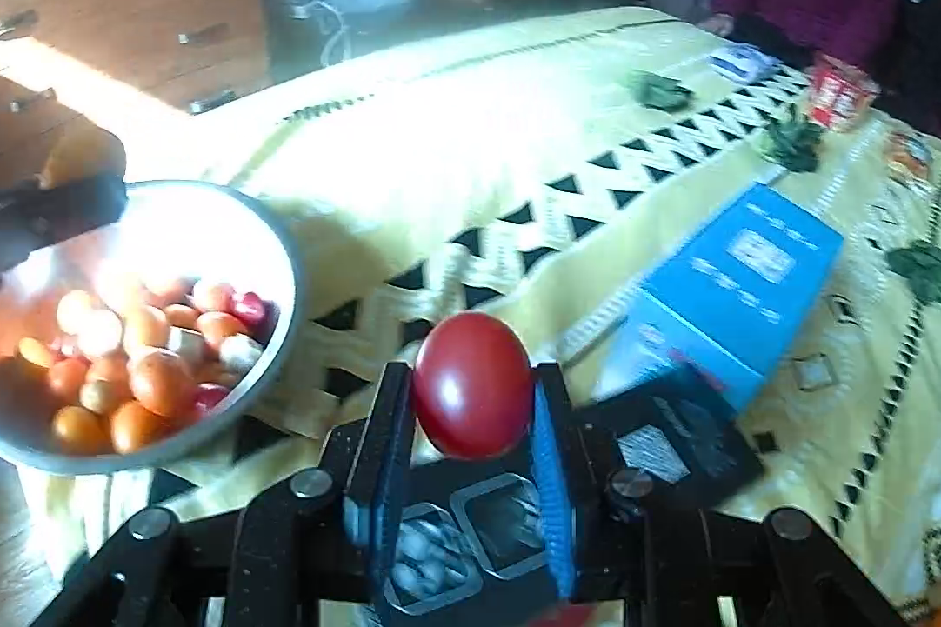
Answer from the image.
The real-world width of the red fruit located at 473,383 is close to 1 in.
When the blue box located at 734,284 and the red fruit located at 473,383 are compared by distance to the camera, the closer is the red fruit.
